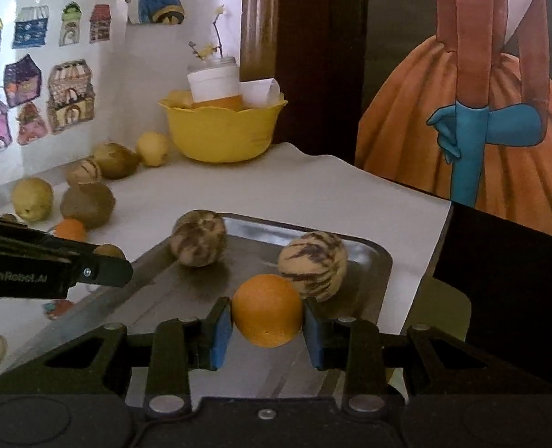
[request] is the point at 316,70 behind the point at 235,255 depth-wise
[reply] yes
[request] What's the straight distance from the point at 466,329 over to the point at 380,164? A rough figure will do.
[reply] 41 cm
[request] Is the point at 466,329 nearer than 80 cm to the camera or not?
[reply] yes
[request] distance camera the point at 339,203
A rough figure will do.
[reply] 43 cm
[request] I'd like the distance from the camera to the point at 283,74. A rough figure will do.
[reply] 61 cm
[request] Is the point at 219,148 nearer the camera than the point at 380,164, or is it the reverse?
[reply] the point at 219,148
